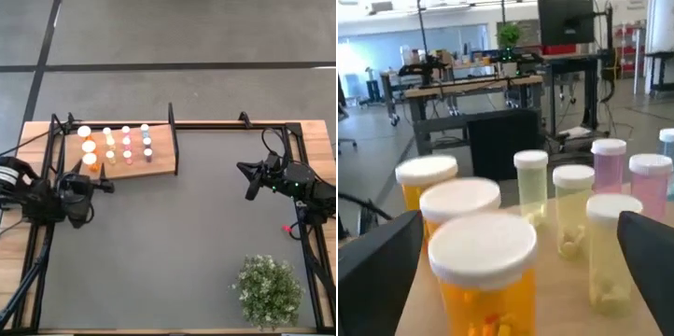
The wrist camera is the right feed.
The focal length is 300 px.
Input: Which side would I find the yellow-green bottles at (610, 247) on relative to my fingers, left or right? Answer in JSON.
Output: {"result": "right"}
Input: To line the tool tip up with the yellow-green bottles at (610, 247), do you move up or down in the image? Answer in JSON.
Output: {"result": "down"}
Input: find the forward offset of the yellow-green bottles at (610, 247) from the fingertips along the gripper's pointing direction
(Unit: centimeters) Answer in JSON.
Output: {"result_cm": 3.9}
